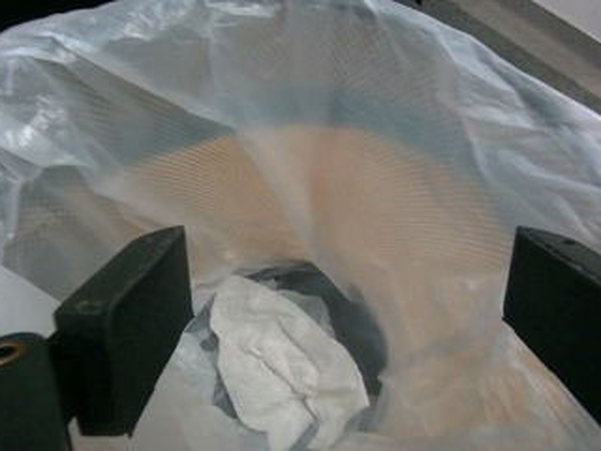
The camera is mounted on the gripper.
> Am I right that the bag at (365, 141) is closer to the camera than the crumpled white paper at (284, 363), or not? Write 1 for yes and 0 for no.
1
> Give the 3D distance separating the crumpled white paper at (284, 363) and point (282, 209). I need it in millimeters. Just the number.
121
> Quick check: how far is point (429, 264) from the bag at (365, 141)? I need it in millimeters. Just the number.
80
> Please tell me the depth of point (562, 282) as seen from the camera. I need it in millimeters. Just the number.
80
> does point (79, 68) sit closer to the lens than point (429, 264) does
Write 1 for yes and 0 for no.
1
